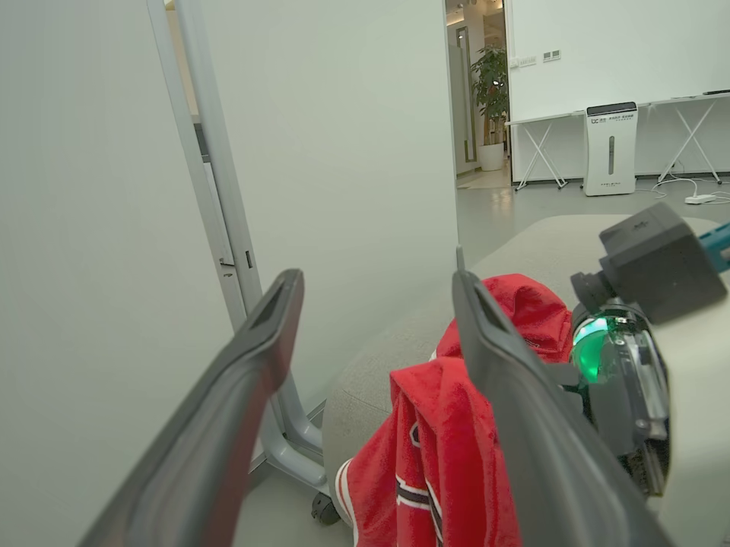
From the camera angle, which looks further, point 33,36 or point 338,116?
point 338,116

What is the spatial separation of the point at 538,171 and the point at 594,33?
4.104 feet

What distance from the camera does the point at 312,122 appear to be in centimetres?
81.7

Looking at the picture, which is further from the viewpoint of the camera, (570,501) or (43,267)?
(43,267)

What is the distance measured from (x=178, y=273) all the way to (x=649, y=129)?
384.5cm

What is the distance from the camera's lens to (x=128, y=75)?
526 millimetres

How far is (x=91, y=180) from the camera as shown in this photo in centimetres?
50.4

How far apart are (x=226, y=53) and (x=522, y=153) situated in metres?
3.721

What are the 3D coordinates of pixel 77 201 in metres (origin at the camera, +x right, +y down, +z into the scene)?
(-0.389, -0.097, 0.492)

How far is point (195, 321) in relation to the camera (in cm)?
64.5

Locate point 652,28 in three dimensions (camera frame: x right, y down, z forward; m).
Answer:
(2.244, -1.916, 2.723)

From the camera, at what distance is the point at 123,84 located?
1.714ft

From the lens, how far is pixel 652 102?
2.917m

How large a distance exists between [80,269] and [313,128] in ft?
1.736

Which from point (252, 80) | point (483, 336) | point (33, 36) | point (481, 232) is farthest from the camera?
point (481, 232)

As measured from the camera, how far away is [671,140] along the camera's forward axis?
2.983 meters

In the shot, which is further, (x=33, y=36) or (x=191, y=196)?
(x=191, y=196)

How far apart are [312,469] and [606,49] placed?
3785 millimetres

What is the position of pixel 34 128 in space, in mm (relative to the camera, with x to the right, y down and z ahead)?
(-416, -183, 447)

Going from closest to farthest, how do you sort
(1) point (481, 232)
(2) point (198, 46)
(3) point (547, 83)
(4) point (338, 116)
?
(2) point (198, 46) → (4) point (338, 116) → (1) point (481, 232) → (3) point (547, 83)

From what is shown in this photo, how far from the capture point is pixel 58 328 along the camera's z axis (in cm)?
48.9

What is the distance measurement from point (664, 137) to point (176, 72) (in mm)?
3804

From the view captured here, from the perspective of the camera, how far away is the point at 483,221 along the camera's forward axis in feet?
9.680
